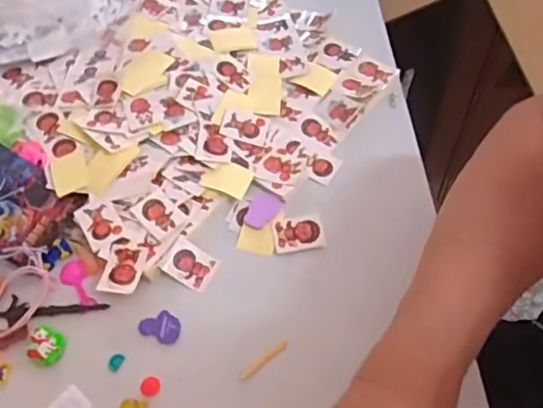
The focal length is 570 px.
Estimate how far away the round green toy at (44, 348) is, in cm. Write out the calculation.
Edges: (46, 325), (46, 366)
True span ≈ 2.9 cm
Span in the image = 366 − 325 = 41 px
Depth = focal length × true span ÷ span in the image = 570 × 2.9 ÷ 41 = 40.3 cm
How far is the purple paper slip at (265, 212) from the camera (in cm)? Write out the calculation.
Edges: (272, 193), (254, 229)
True span ≈ 3.3 cm
Span in the image = √((272 − 254)² + (229 − 193)²) = 40 px
Depth = focal length × true span ÷ span in the image = 570 × 3.3 ÷ 40 = 47.0 cm
